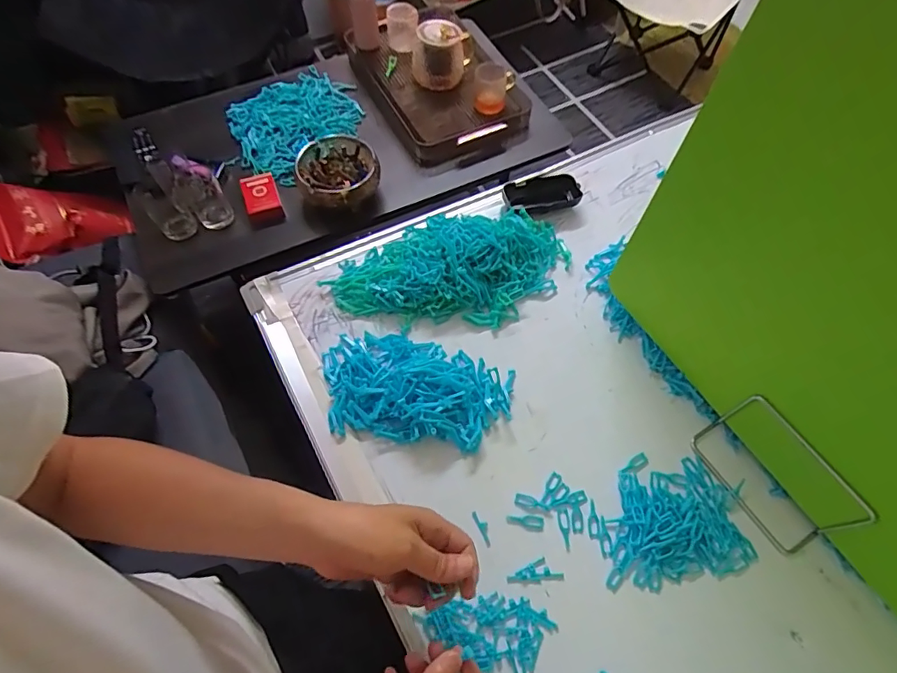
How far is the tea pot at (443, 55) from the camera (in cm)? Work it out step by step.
Opposite edges: (439, 18), (439, 91)
Actual size ≈ 14.0 cm
Apparent size = 91 - 18 = 73 px
Focal length ≈ 480 px
Depth = focal length * actual size / apparent size = 480 * 14.0 / 73 = 92.1 cm
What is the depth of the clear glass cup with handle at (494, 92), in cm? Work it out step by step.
Opposite edges: (493, 62), (493, 116)
Actual size ≈ 10.1 cm
Apparent size = 116 - 62 = 54 px
Depth = focal length * actual size / apparent size = 480 * 10.1 / 54 = 89.8 cm
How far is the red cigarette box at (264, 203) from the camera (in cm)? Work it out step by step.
Opposite edges: (254, 175), (268, 224)
Actual size ≈ 9.1 cm
Apparent size = sqrt((268 - 254)^2 + (224 - 175)^2) = 51 px
Depth = focal length * actual size / apparent size = 480 * 9.1 / 51 = 85.6 cm
